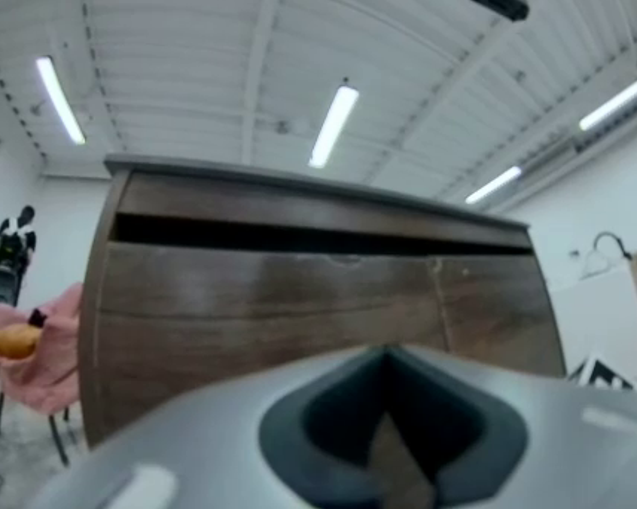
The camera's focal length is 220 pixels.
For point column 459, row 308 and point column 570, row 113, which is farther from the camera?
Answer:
point column 570, row 113
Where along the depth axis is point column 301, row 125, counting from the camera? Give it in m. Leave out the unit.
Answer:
2.192
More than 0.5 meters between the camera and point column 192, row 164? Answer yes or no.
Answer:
No.
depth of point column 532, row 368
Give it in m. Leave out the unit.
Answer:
0.268
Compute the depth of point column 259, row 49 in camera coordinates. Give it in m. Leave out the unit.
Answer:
1.513
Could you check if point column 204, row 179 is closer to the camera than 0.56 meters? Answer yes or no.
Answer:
Yes.
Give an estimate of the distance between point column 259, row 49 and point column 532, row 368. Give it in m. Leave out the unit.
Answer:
2.488
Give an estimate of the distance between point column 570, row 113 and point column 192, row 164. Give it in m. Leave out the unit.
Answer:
3.977
